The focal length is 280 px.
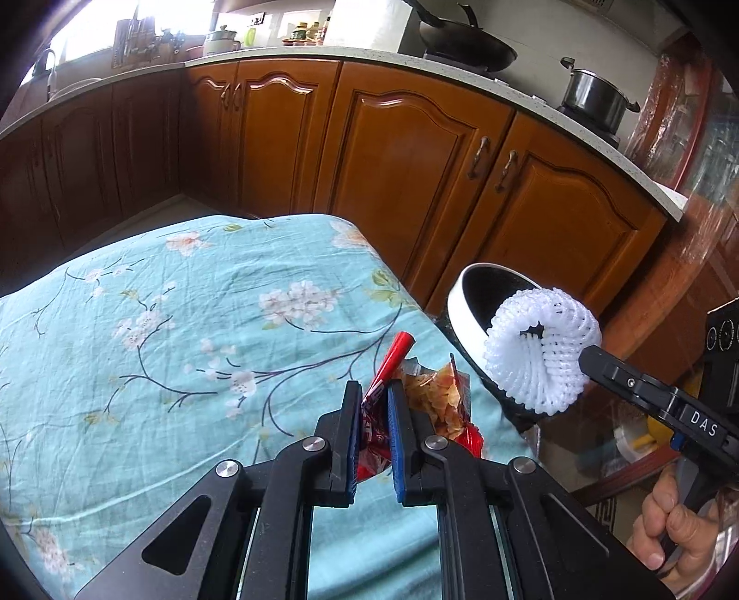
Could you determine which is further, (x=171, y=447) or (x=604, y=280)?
(x=604, y=280)

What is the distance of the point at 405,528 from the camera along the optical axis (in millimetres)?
147

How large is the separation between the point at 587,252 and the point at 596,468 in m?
0.684

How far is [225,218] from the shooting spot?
1.124 ft

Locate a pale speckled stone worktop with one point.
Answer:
[350, 54]

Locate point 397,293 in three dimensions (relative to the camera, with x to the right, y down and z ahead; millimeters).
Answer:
(26, -25, 305)

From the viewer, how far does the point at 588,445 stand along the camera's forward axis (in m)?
0.708

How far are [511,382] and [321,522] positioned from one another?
0.492 feet

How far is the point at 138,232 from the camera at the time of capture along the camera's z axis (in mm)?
914

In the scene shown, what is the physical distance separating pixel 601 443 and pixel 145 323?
1.147 meters

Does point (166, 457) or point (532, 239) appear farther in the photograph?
point (532, 239)

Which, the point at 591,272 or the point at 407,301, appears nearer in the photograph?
the point at 407,301

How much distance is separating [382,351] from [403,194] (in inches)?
22.48

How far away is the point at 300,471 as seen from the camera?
0.066m

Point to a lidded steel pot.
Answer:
(596,94)

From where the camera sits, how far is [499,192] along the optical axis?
22.69 inches

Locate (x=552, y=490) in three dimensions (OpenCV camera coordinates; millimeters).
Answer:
(45, 44, 51)

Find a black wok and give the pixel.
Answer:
[467,48]

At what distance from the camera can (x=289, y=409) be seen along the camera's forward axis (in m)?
0.193

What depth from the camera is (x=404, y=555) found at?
131 mm
